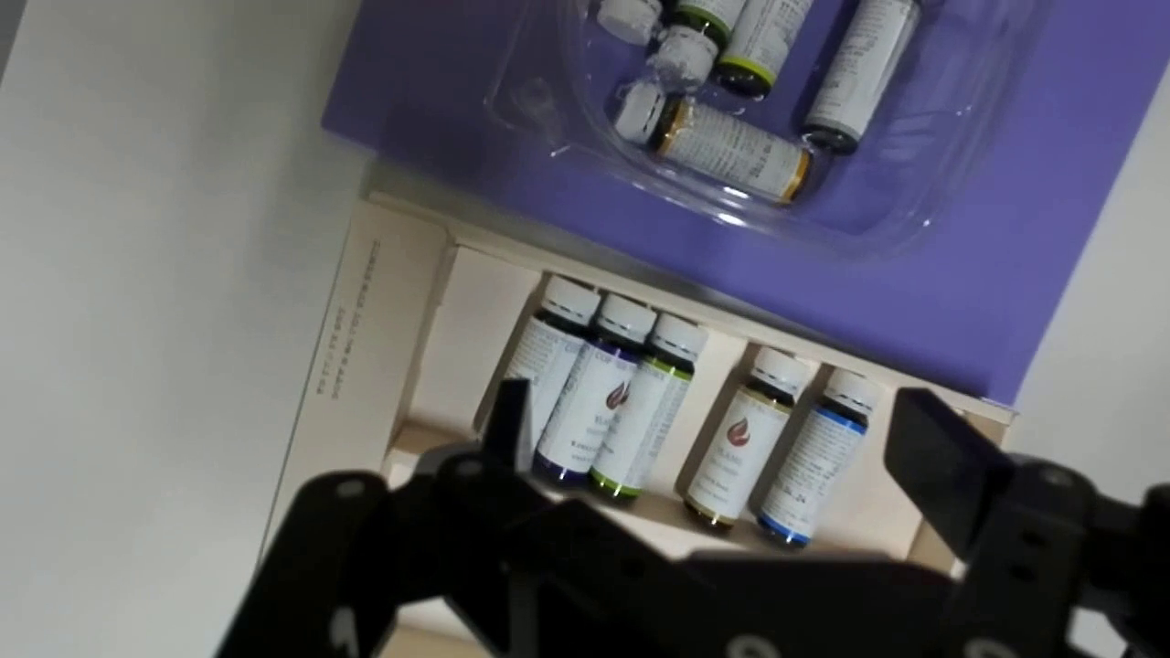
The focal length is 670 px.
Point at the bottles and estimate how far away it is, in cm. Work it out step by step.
Position in the image: (739, 448)
Edges: (703, 520), (789, 353)
Apparent size = √((789 − 703)² + (520 − 353)²) = 188 px
True size ≈ 7.9 cm
Depth = focal length × true size ÷ apparent size = 670 × 7.9 ÷ 188 = 28.2 cm
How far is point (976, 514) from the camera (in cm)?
12.7
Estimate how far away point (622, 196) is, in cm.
28.5
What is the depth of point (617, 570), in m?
0.085
